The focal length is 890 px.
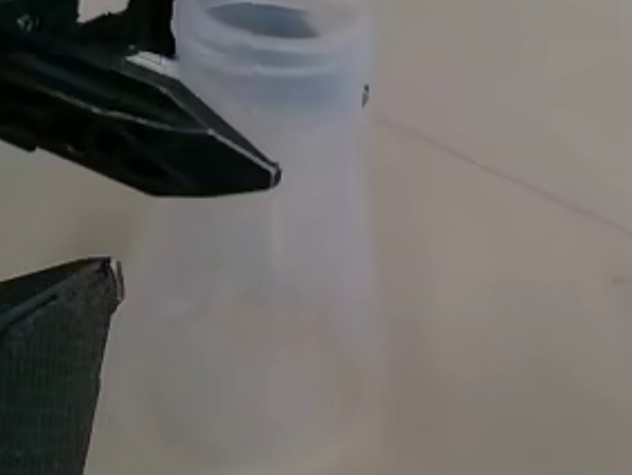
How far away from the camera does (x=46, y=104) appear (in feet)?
0.685

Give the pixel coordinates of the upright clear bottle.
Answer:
[266,223]

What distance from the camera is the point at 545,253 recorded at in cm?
38.1

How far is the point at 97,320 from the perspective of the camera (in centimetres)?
9.8

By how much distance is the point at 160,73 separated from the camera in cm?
21.0

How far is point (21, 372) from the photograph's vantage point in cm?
7.7

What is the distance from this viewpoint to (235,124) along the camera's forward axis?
0.208m

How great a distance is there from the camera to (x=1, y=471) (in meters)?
0.073

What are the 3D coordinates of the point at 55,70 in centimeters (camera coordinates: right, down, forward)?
(-5.9, -3.8, 20.7)

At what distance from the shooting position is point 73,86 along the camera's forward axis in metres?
0.204
